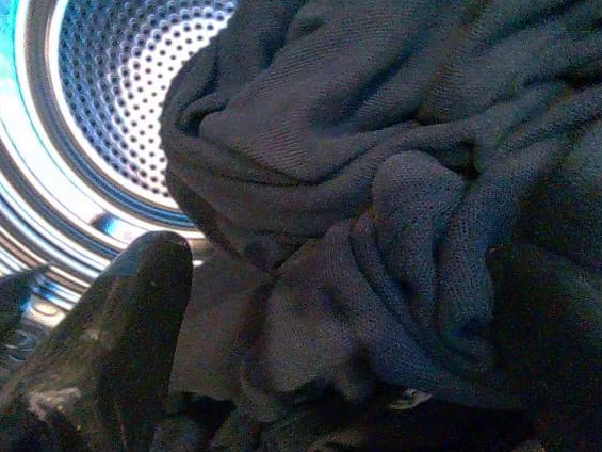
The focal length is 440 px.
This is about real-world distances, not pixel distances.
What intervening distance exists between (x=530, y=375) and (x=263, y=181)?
0.076 m

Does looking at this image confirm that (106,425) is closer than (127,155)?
Yes

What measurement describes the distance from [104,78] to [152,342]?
474mm

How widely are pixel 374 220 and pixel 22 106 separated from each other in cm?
47.4

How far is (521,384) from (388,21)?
3.31 inches

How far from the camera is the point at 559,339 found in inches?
2.90

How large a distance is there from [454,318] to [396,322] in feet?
0.040

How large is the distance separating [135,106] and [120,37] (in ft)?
0.237

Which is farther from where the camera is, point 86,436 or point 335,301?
point 335,301

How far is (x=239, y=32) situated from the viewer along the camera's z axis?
0.410ft

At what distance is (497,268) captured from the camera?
92 mm

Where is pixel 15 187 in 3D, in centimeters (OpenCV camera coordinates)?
(-29.7, -4.1, 44.4)

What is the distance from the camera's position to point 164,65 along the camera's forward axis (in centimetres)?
48.1

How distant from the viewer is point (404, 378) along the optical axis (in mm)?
95

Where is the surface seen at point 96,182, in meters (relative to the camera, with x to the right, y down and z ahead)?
(-0.233, -0.049, 0.488)

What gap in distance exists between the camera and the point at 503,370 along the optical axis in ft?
0.308

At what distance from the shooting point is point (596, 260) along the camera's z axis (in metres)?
0.080

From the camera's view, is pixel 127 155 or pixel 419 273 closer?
pixel 419 273

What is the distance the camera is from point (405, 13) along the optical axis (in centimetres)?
10.1

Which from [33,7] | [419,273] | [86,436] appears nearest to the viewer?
[86,436]

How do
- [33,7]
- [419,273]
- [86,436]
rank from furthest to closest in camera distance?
[33,7] → [419,273] → [86,436]

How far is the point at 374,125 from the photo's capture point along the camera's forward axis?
0.359 feet

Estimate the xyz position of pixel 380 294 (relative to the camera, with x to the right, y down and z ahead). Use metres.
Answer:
(0.017, 0.015, 0.094)
